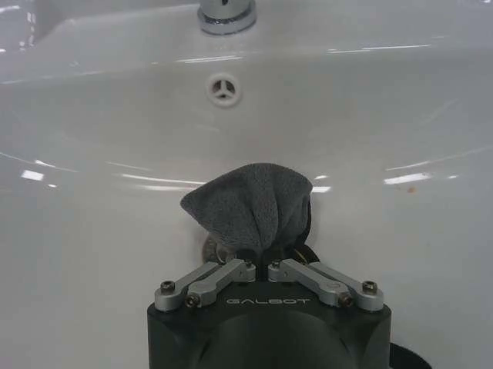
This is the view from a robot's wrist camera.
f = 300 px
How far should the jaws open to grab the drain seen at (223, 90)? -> About 0.025 m
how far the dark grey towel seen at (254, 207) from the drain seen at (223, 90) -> About 0.098 m
